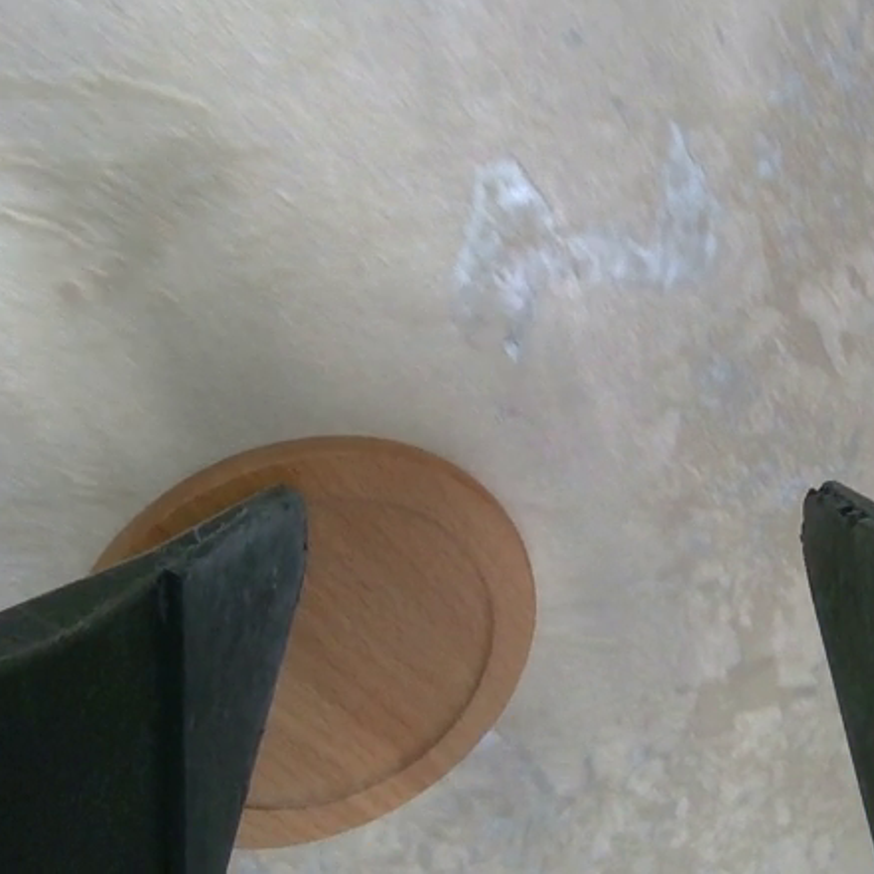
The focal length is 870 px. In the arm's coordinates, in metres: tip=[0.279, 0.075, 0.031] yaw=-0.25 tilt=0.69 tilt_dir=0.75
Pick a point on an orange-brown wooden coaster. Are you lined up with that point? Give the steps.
Orange-brown wooden coaster: at (416, 610)
Spot straight below the gripper: (491, 444)
Error right in the image: about -0.019 m
Error up in the image: about -0.030 m
Image right, in the arm's axes = (cos(yaw), sin(yaw)) = (cos(-0.25), sin(-0.25)) = (0.969, -0.247)
Image up, in the arm's axes = (-sin(yaw), cos(yaw)) = (0.247, 0.969)
Move = error right * image right + error up * image up = -0.019 * (0.969, -0.247) + (-0.030) * (0.247, 0.969) = (-0.026, -0.024) m
Target = tip + move = (0.279, 0.075) + (-0.026, -0.024) = (0.253, 0.051) m
Length of the move = sqrt((-0.026)^2 + (-0.024)^2) = 0.035 m
Lined up (within 0.02 m)? 0.035 >= 0.02, so no
